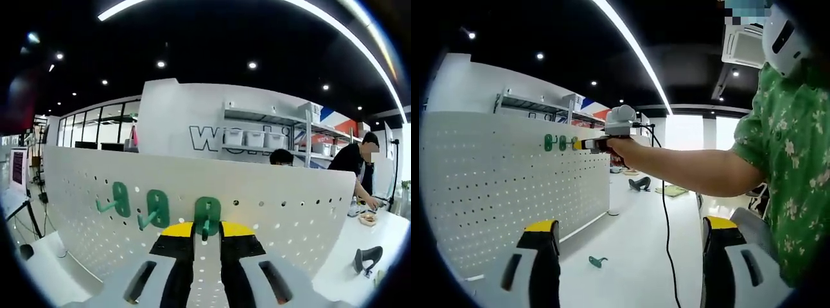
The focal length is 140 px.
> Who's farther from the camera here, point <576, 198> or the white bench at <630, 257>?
point <576, 198>
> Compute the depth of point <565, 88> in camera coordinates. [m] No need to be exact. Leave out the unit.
3.0
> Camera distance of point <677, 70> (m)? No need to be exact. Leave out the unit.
2.7
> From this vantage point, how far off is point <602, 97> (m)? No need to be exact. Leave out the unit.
4.4
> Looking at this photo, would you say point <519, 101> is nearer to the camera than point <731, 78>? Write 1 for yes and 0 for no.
1
